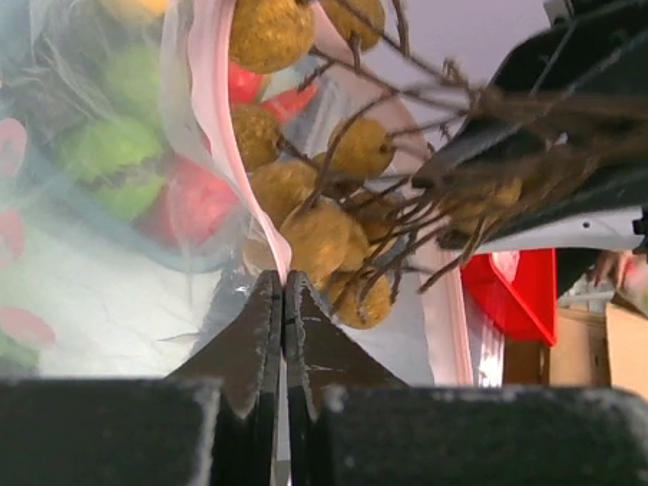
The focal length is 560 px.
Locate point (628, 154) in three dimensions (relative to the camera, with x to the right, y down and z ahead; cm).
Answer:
(8.5, -2.5, 16.1)

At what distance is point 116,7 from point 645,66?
378 mm

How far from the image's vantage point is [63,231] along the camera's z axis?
0.413 m

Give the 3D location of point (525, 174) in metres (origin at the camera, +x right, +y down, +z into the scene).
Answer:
(0.056, -0.020, 0.159)

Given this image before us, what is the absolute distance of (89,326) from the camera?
1.375 feet

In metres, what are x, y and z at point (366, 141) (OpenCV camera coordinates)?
(0.013, -0.033, 0.177)

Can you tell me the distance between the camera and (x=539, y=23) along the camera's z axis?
67.5 centimetres

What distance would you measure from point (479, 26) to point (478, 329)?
50.1 centimetres

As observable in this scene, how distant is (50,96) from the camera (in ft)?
1.329

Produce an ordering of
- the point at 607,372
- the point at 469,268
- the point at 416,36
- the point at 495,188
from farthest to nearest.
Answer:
the point at 607,372, the point at 469,268, the point at 416,36, the point at 495,188

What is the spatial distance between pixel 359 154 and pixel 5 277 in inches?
12.19

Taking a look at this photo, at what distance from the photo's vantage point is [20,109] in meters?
0.396

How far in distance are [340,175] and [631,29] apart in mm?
97

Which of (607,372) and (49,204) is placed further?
(607,372)

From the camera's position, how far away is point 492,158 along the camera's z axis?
17.1 centimetres

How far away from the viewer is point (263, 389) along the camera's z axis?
0.077 m

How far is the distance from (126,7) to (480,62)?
19.19 inches

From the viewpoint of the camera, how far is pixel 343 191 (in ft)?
0.606

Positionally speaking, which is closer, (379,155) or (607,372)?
(379,155)

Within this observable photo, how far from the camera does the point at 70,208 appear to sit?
41.6 cm

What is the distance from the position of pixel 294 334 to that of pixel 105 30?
0.395 meters

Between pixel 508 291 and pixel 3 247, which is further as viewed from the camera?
pixel 508 291

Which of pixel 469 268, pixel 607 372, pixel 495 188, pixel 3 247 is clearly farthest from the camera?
pixel 607 372
